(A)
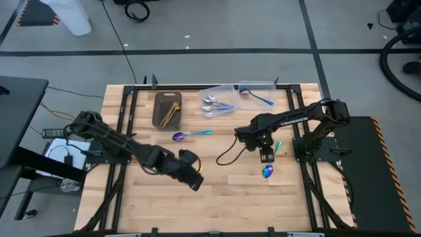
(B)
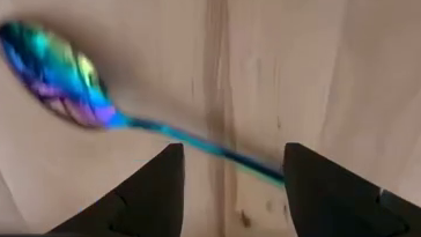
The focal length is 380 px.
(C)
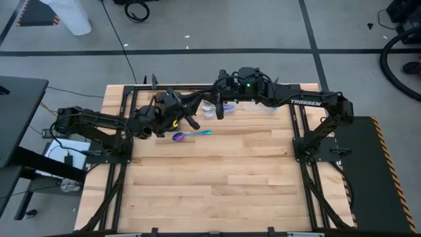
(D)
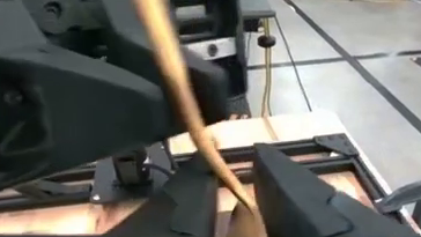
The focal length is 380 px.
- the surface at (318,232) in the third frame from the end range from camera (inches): 3
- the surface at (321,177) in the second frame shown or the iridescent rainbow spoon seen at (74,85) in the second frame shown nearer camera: surface at (321,177) in the second frame shown
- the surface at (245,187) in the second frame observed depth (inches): 8
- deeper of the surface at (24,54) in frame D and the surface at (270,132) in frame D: surface at (270,132) in frame D
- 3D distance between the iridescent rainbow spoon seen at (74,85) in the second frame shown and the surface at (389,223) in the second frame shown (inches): 5
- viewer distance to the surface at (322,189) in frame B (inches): 3
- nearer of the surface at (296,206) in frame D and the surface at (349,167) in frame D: surface at (296,206) in frame D
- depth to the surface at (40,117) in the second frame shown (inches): 8
